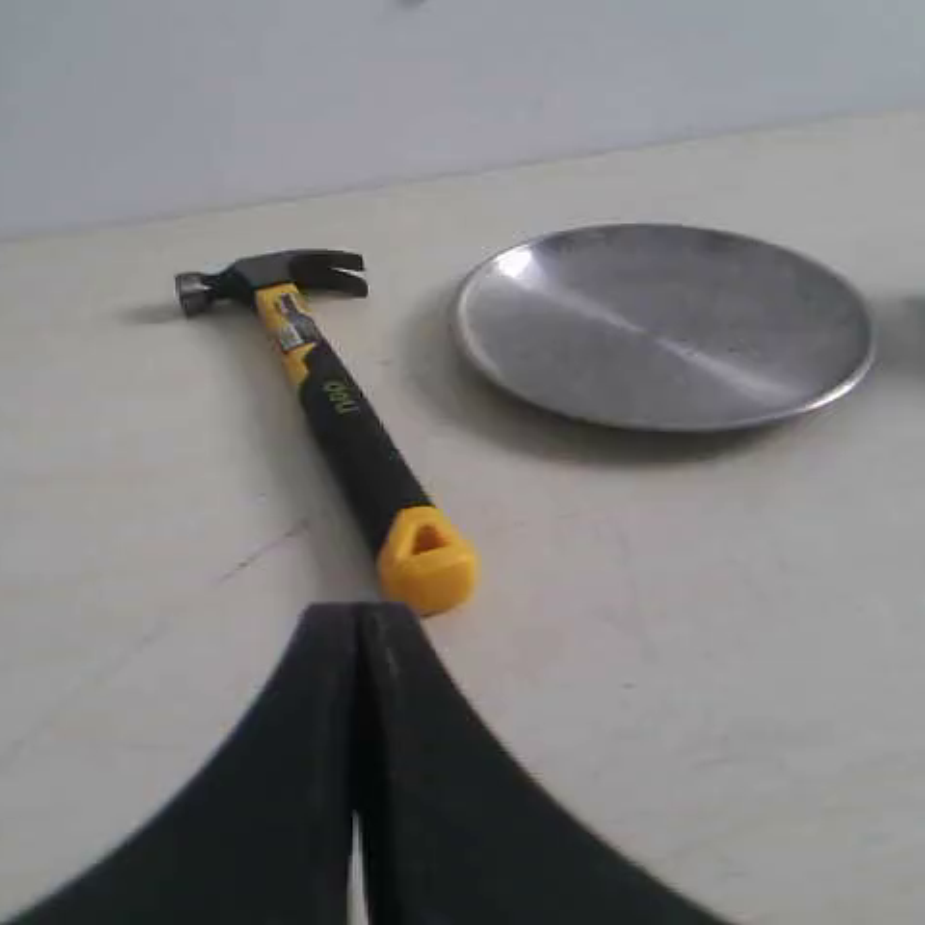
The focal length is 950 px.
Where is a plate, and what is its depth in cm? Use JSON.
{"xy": [665, 324], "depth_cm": 49.6}
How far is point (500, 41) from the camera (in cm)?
67.0
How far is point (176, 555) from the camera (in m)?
0.40
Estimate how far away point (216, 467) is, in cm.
44.8
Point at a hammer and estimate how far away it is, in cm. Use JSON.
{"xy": [330, 413], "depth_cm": 41.9}
